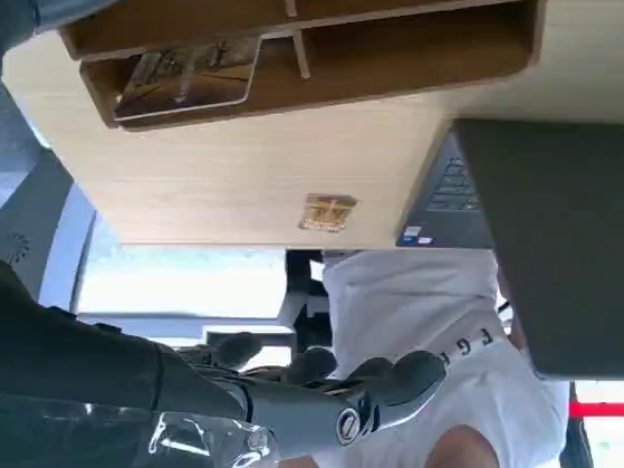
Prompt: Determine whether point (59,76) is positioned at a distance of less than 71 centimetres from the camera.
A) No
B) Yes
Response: B) Yes

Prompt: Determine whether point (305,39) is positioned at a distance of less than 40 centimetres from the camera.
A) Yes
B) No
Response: A) Yes

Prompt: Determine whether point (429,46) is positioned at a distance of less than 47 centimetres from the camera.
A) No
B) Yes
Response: B) Yes

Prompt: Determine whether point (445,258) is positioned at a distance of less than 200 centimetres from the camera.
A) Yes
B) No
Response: A) Yes

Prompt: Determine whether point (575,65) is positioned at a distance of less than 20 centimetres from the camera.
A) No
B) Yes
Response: A) No

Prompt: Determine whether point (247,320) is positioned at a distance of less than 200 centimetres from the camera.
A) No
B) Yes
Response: A) No

